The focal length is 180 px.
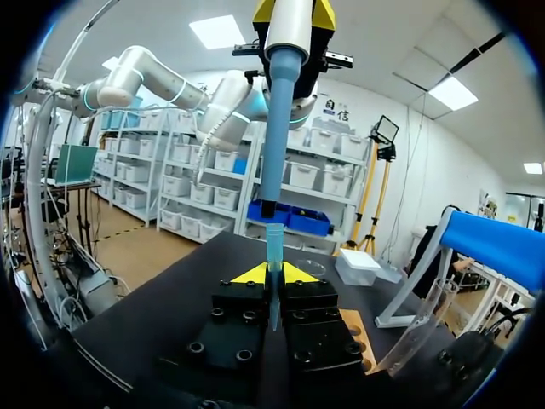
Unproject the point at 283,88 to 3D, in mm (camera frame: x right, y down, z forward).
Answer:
(3, -56, 77)

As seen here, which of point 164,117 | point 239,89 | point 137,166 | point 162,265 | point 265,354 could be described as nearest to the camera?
point 265,354

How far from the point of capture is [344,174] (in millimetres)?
1612

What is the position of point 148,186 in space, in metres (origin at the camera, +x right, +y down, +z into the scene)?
(-1.724, -0.184, 1.983)

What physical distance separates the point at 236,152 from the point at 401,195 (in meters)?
2.286

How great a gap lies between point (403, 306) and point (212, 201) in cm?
205.4

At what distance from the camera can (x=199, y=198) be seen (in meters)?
1.963

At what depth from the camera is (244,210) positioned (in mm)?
1872

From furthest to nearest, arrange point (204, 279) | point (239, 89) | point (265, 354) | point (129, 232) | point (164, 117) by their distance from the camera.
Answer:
point (164, 117) → point (129, 232) → point (204, 279) → point (239, 89) → point (265, 354)

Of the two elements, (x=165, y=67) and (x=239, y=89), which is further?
(x=165, y=67)

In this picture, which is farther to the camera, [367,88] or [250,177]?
[367,88]

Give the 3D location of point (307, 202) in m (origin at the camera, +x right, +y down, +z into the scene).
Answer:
(0.409, 0.033, 2.303)

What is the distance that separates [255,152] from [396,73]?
6.690 ft

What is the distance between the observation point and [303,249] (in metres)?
1.977

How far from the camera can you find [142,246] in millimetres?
1540

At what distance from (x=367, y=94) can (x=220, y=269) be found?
9.193 feet

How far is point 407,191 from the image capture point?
2.105 meters

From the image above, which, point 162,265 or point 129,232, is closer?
point 162,265

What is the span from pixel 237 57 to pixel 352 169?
2.211 m

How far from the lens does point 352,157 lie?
66.67 inches

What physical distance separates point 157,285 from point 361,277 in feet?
1.660

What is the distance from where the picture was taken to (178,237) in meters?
2.065

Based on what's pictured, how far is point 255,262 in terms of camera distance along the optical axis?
1.604 ft
